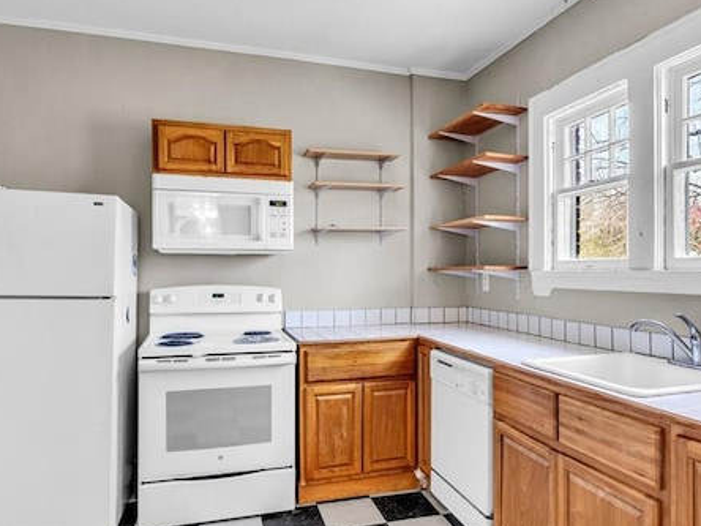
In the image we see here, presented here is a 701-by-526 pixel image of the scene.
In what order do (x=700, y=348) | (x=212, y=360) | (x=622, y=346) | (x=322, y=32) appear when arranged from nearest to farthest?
(x=700, y=348) → (x=622, y=346) → (x=212, y=360) → (x=322, y=32)

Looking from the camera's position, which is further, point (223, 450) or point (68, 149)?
point (68, 149)

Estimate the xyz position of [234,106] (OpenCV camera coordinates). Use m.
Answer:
(-0.71, -0.97, 3.40)

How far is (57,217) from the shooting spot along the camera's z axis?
2.47m

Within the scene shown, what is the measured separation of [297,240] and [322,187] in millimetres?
378

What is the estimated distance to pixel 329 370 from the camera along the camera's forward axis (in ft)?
9.28

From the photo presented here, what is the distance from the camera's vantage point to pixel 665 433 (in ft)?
4.30

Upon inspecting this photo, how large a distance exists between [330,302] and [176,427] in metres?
1.25

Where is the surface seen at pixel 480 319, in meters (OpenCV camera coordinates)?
(0.87, 0.38, 3.49)

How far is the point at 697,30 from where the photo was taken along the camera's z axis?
1.89 m

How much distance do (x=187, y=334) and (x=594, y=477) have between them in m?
2.32

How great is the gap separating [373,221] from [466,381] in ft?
5.02

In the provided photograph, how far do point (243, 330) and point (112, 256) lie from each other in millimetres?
984

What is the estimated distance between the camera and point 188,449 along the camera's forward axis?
263cm

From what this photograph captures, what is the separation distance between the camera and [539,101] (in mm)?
2831

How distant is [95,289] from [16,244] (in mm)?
360

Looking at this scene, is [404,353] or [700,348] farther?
[404,353]

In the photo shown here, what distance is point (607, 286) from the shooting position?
7.56 feet

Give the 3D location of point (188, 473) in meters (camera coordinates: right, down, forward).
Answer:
(-0.78, 1.02, 2.63)

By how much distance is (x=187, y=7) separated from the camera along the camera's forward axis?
9.53ft

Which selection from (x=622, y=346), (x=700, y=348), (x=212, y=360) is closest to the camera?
(x=700, y=348)

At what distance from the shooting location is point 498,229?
332 centimetres

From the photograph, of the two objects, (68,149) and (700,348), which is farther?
(68,149)
